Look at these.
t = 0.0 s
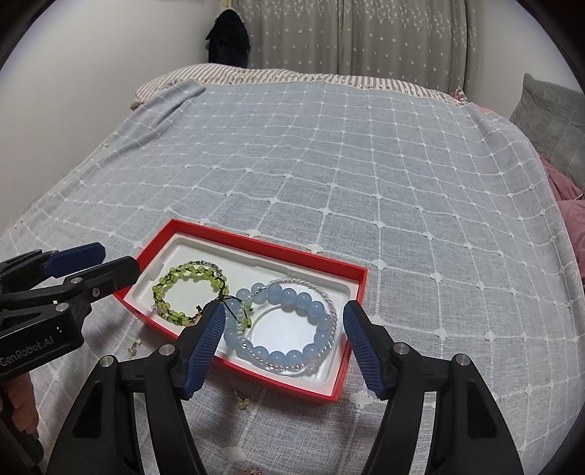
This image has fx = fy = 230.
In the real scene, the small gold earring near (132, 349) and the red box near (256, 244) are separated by 0.16 metres, point to point.
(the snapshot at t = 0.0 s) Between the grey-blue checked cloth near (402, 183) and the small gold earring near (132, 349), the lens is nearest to the small gold earring.
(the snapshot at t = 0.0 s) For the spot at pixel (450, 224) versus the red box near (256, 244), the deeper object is the spot at pixel (450, 224).
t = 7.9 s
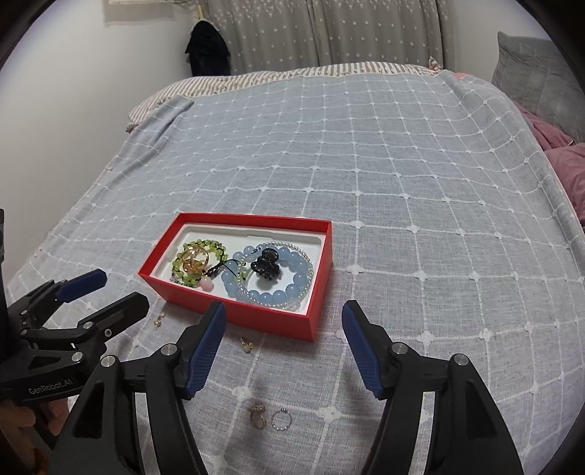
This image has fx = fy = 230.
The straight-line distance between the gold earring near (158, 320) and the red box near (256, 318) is 0.14 metres.
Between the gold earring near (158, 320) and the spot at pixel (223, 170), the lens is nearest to the gold earring near (158, 320).
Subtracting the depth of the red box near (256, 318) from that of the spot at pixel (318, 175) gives 0.20 metres.
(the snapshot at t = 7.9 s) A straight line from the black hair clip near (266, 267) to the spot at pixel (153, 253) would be 0.13 metres long.
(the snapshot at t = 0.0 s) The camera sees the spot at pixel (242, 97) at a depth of 0.67 metres.
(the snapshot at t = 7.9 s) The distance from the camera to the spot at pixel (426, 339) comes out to 0.16 metres.
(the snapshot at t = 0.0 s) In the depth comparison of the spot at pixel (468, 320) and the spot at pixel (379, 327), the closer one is the spot at pixel (379, 327).
